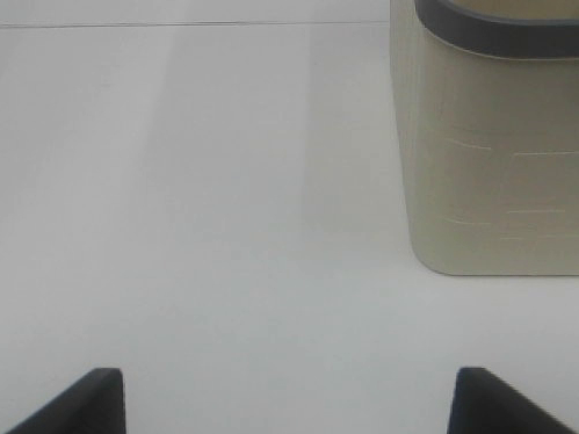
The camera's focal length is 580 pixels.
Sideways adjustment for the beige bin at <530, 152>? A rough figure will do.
Probably 15 cm right.

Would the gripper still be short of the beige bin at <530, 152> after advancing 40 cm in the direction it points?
No

